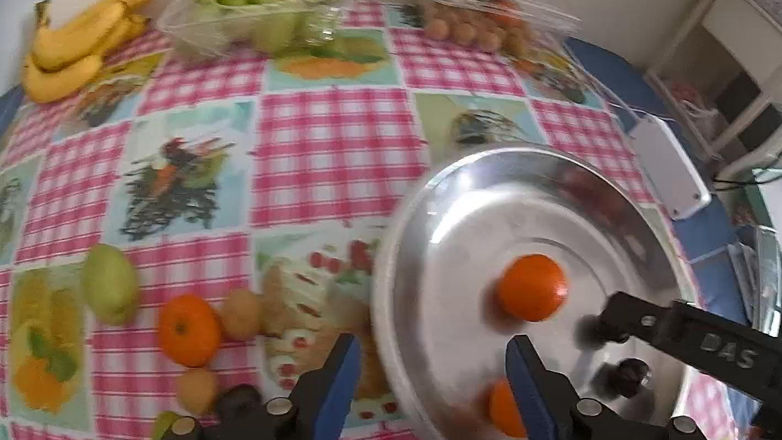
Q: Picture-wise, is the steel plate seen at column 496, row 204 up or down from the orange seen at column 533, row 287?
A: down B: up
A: B
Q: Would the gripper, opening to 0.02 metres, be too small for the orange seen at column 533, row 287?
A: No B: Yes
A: B
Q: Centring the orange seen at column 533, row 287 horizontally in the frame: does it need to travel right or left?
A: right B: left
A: B
